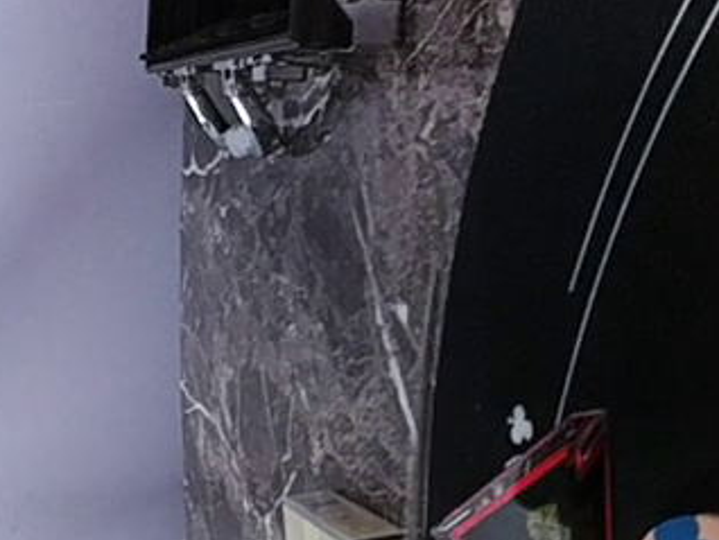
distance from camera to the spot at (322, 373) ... 29 cm.
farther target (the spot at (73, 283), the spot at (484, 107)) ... The spot at (73, 283).
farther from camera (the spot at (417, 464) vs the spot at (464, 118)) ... The spot at (417, 464).
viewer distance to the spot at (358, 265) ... 25 cm.
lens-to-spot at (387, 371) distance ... 24 cm.
